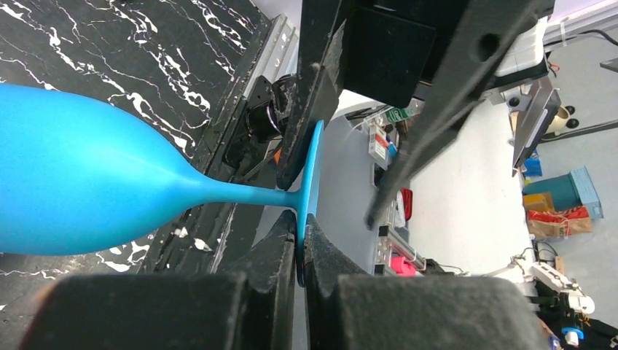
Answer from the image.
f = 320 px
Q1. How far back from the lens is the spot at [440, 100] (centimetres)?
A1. Around 11.9cm.

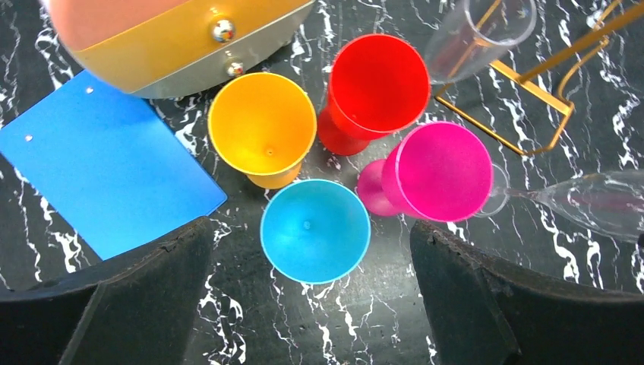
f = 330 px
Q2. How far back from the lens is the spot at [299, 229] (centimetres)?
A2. Around 35.9cm.

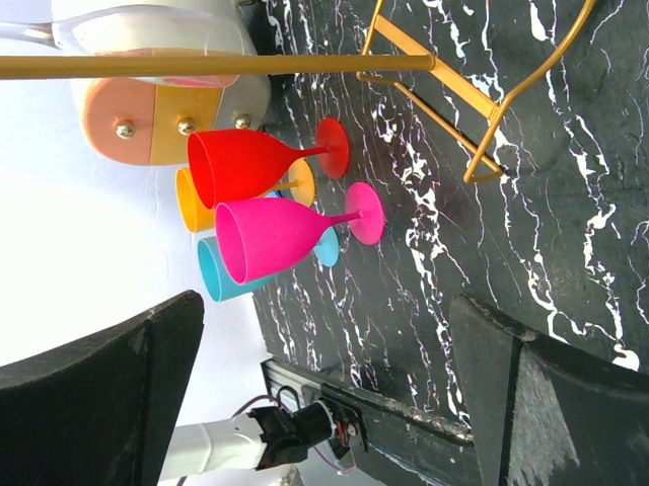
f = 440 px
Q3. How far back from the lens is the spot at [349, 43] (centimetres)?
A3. Around 47.1cm.

